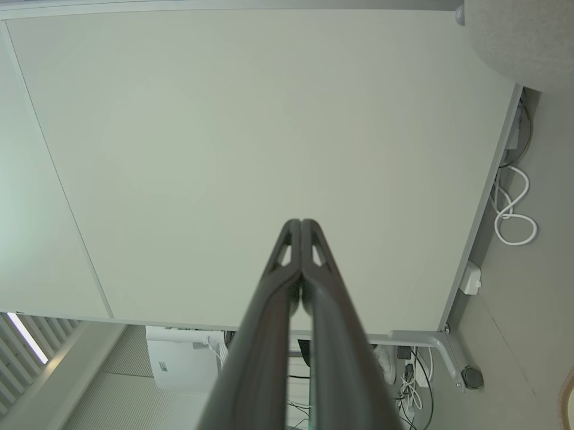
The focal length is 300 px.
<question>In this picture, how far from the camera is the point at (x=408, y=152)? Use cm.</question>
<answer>70.5</answer>
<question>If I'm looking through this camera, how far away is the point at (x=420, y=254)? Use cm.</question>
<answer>84.6</answer>
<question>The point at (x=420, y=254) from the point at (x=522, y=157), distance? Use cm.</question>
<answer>36.2</answer>
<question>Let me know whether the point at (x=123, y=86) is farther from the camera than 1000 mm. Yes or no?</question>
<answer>No.</answer>
